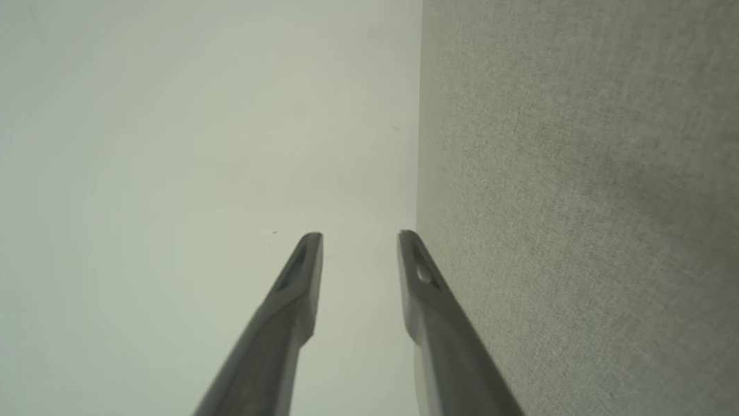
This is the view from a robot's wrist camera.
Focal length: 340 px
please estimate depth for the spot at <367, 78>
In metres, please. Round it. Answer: about 0.58 m
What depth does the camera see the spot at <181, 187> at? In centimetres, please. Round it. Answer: about 62 cm
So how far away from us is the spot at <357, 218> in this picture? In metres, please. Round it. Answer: about 0.70 m
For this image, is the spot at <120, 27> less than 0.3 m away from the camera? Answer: no
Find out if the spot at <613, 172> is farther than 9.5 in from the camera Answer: no
